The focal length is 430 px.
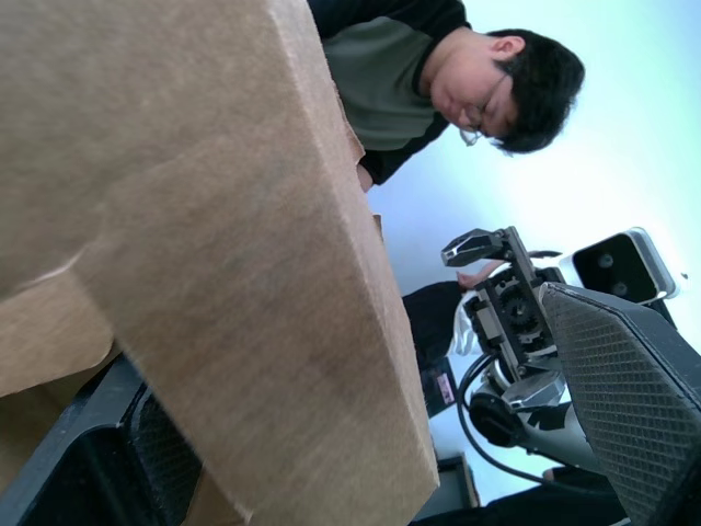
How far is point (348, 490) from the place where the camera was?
0.07 m

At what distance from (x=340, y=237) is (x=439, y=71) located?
3.036 ft

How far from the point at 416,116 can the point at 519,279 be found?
815 millimetres

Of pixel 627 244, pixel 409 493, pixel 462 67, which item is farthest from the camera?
pixel 462 67

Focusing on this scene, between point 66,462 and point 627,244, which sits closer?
point 66,462

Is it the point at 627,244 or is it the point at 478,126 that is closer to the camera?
the point at 627,244

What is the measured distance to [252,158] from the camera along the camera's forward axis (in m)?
0.05

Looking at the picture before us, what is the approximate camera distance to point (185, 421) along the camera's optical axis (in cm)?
6.2

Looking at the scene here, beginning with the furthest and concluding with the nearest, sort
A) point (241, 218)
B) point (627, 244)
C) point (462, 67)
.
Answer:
point (462, 67) > point (627, 244) > point (241, 218)

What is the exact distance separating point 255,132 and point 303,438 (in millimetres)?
46

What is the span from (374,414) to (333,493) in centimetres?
1.5

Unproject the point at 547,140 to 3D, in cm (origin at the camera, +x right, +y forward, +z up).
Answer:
(38.6, 84.2, 23.8)

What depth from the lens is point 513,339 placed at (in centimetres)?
23.7

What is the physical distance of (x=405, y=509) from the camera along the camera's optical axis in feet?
0.25

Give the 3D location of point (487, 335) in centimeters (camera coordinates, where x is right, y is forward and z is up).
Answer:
(7.9, 24.7, -4.2)

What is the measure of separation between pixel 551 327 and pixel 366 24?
95.1 centimetres

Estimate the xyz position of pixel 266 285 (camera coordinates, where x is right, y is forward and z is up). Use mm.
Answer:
(-11, 59, -3)

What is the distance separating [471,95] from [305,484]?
888 millimetres

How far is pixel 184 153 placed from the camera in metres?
0.05

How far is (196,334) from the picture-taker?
0.198 ft

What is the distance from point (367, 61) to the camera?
925 millimetres

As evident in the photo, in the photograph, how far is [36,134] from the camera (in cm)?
4.9
